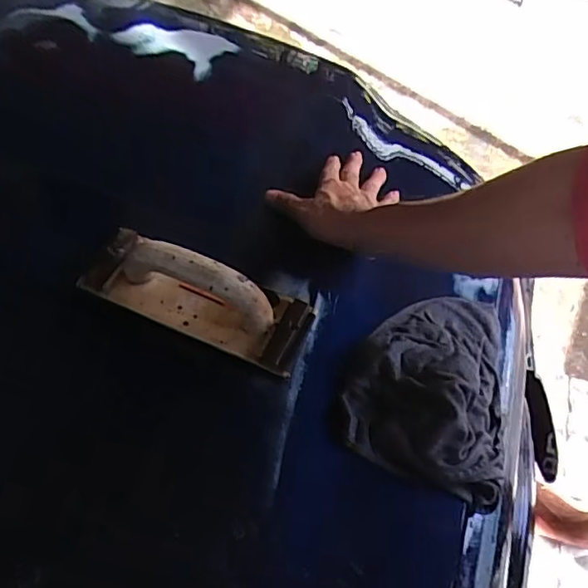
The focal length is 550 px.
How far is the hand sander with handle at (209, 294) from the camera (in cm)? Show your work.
Edges: (99, 255), (302, 342)
True size ≈ 20.7 cm
Apparent size = √((302 - 99)² + (342 - 255)²) = 221 px
Distance = focal length × true size / apparent size = 550 × 20.7 / 221 = 51.5 cm
